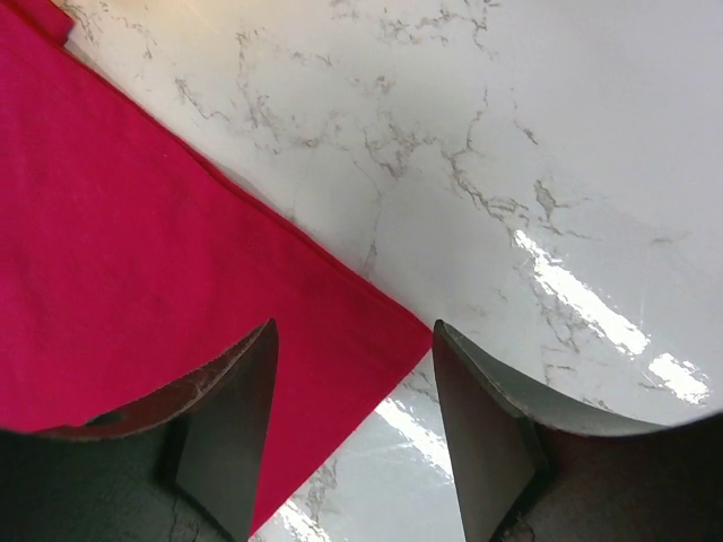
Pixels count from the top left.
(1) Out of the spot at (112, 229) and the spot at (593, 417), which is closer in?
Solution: the spot at (593, 417)
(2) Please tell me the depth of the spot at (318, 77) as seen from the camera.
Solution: approx. 163 millimeters
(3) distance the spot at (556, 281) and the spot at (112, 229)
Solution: approx. 179 millimeters
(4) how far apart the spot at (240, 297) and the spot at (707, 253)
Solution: approx. 166 millimeters
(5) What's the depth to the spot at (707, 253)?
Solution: approx. 140 millimeters
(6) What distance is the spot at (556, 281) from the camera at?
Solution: approx. 152 millimeters
